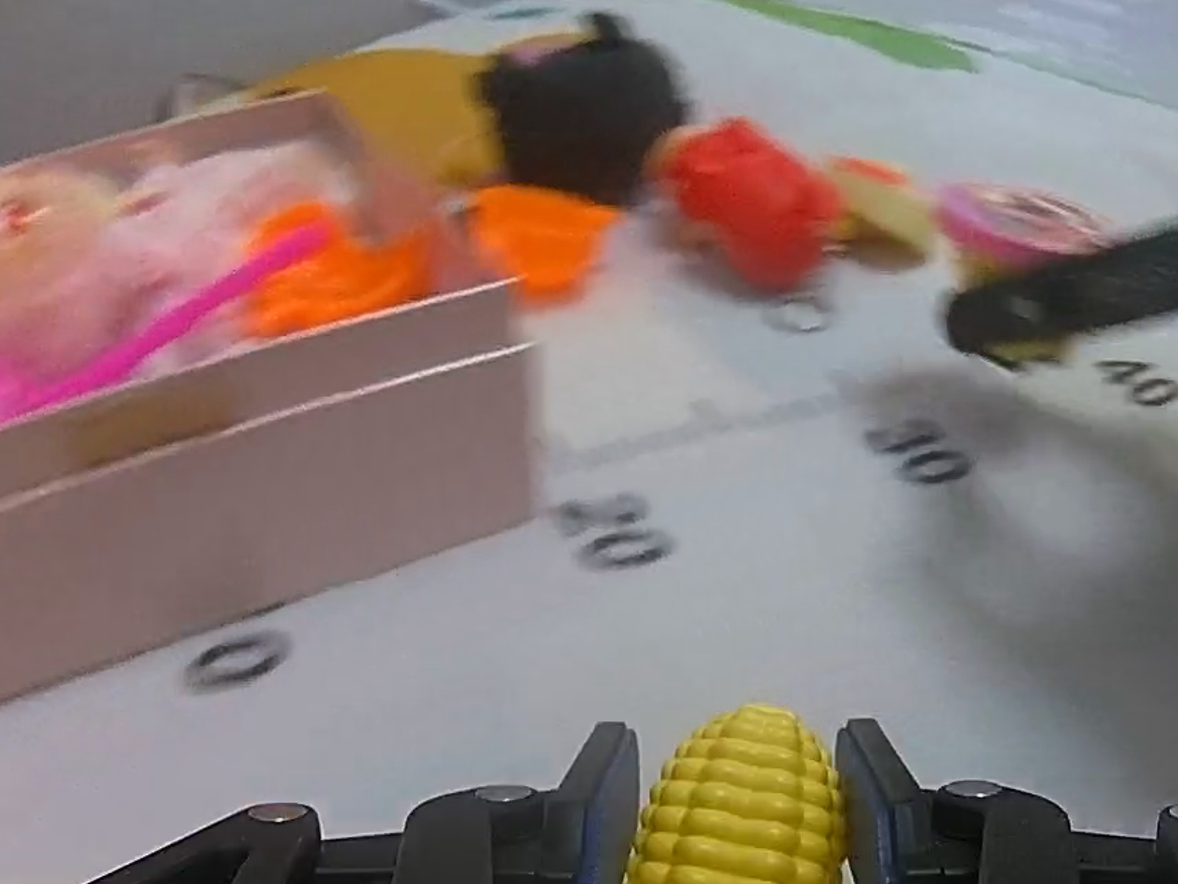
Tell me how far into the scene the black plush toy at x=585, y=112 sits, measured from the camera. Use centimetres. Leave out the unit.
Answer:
38.6
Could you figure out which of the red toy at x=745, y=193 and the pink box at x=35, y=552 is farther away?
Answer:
red toy
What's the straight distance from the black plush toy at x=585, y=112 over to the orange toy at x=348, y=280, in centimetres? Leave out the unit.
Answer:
15.3
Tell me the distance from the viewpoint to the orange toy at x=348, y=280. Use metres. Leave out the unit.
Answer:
0.274
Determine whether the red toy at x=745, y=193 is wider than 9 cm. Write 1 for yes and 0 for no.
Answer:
0
